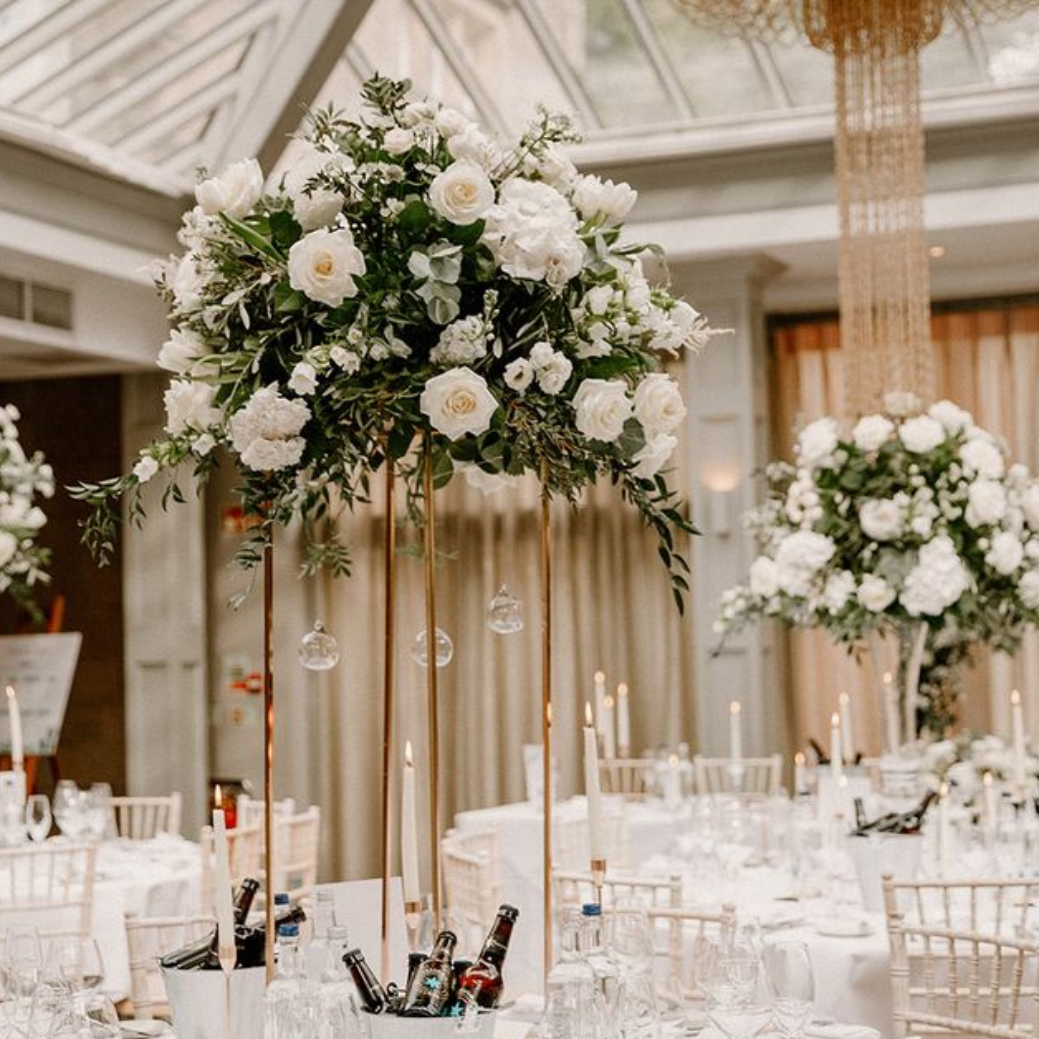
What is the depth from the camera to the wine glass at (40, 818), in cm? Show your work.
Opposite edges: (39, 794), (39, 843)
True size across the view ~ 17.2 cm
Size in pixels = 843 - 794 = 49 px
Focal length ~ 1710 px
Distance from the camera = focal length * true size / size in pixels = 1710 * 17.2 / 49 = 600.2 cm
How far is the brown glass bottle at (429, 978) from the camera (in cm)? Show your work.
Opposite edges: (445, 930), (422, 1016)
True size across the view ~ 11.8 cm
Size in pixels = sqrt((445 - 422)**2 + (1016 - 930)**2) = 89 px
Distance from the camera = focal length * true size / size in pixels = 1710 * 11.8 / 89 = 226.7 cm
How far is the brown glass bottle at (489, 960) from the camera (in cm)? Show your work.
Opposite edges: (501, 905), (479, 1010)
True size across the view ~ 14.8 cm
Size in pixels = sqrt((501 - 479)**2 + (1010 - 905)**2) = 107 px
Distance from the camera = focal length * true size / size in pixels = 1710 * 14.8 / 107 = 236.5 cm
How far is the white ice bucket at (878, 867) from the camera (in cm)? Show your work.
Opposite edges: (878, 833), (878, 914)
True size across the view ~ 21.2 cm
Size in pixels = 914 - 833 = 81 px
Distance from the camera = focal length * true size / size in pixels = 1710 * 21.2 / 81 = 447.6 cm
